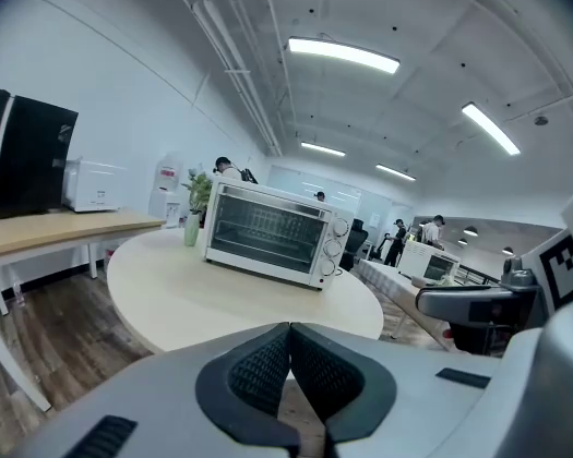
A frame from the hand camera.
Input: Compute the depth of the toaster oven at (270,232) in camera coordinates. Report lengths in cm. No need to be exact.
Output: approximately 51 centimetres
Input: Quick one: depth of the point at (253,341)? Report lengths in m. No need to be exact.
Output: approximately 0.08 metres
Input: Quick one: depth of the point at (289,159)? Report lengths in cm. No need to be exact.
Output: approximately 591 centimetres
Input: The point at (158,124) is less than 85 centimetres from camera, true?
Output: no
